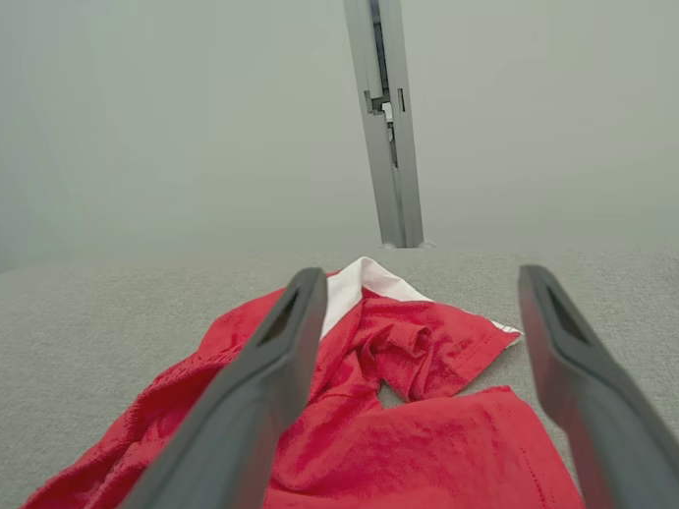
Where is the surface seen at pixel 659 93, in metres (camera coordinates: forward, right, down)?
(0.621, 0.454, -0.228)

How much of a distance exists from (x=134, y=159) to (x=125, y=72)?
157 millimetres

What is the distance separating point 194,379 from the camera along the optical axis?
11.89 inches

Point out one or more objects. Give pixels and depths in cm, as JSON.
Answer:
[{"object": "garment", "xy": [405, 470], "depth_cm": 24.6}]

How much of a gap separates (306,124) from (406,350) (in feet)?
1.930

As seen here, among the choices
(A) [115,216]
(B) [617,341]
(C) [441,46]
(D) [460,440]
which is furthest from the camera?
(A) [115,216]

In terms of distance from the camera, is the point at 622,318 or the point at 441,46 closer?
the point at 622,318

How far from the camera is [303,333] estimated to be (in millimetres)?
92

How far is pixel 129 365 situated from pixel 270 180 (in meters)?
0.525

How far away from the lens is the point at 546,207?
74.5 centimetres

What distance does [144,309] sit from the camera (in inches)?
19.16

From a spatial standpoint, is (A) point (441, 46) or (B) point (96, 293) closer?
(B) point (96, 293)

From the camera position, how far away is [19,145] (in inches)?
39.79

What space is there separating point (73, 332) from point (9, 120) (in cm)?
72.5

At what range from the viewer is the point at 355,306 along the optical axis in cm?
34.4

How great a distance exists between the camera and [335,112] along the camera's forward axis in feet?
2.583

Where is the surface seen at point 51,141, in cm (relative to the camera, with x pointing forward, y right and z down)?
(98.2, -54.2, -21.6)

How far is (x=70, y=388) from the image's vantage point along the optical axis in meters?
0.390
